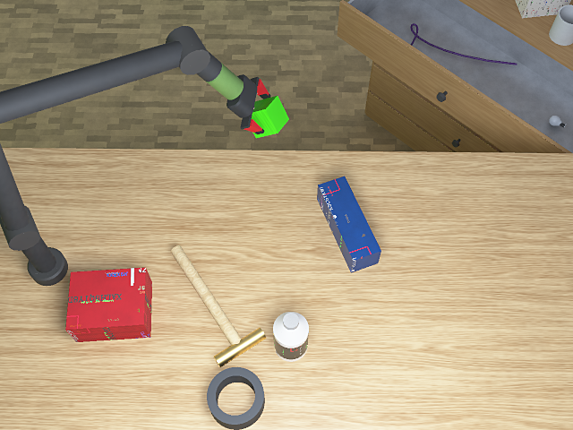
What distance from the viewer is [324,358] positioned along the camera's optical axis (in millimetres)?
1422

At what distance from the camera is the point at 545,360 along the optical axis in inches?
55.83

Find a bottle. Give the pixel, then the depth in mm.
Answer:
(290, 336), 1320 mm

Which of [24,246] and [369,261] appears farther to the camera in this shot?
[369,261]

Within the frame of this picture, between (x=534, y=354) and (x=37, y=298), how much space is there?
1.041 metres

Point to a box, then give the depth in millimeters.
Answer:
[348,224], 1496 millimeters

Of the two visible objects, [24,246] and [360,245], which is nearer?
[24,246]

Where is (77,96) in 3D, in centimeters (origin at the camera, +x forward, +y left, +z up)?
(114.8, 34.3, 19.5)

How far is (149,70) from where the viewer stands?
47.95 inches

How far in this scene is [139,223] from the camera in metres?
1.573

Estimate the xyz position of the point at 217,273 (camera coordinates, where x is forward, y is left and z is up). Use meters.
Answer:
(1.513, 0.150, -0.127)

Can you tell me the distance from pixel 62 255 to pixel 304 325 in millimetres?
555

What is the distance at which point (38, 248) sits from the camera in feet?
4.585

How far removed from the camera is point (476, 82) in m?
2.050

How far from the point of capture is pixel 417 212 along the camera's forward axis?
1.583 meters

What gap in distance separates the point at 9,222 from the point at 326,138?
5.289 ft

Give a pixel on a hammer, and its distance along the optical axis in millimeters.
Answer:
(218,313), 1442 millimeters

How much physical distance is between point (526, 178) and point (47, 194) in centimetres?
110.7

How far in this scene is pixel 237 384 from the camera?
1397 millimetres
